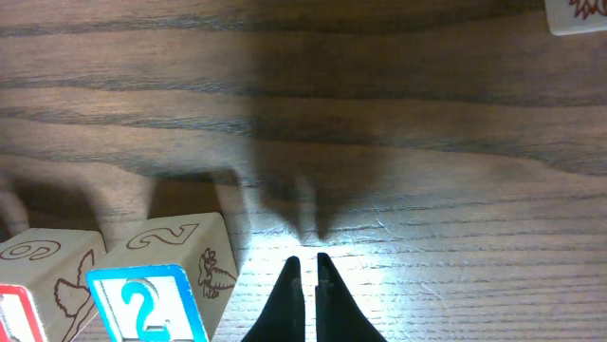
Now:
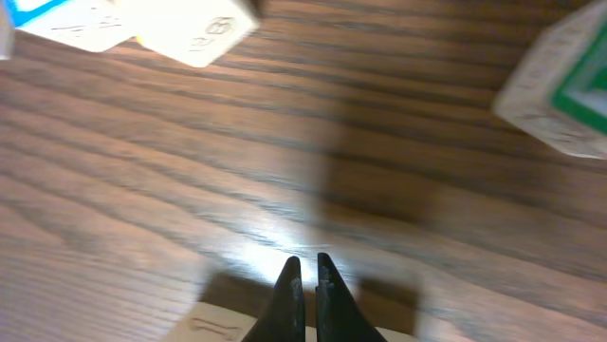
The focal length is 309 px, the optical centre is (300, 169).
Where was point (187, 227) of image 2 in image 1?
out of view
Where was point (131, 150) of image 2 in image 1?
out of view
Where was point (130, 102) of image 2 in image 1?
out of view
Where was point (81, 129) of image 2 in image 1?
out of view
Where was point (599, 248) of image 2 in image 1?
[373, 58]
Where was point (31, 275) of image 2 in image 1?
out of view
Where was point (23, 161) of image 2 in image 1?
out of view
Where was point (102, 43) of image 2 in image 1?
out of view
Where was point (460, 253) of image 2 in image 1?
[240, 108]
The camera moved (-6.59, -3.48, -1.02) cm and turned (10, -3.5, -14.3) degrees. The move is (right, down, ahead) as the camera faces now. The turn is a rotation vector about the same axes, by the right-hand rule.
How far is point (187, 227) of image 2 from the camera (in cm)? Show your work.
Match in image 1: out of view, so can't triangulate
Depth ≈ 12.9 cm
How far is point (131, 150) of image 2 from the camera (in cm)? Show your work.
Match in image 1: out of view, so can't triangulate
Depth ≈ 13.1 cm
